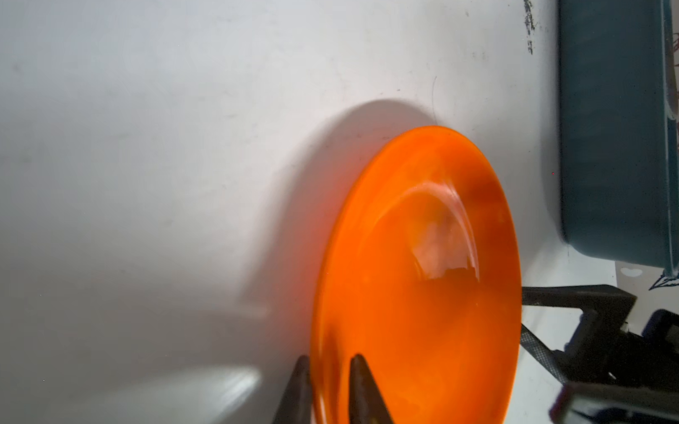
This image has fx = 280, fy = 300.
I want the one farther from the camera, the spot at x=97, y=331 or the spot at x=347, y=280.
=> the spot at x=347, y=280
Give the 3D distance separating the spot at x=223, y=190 and the spot at x=347, y=280. Use m.
=> 0.053 metres
The spot at x=108, y=186: more than 0.2 metres from the lens or not?
=> no
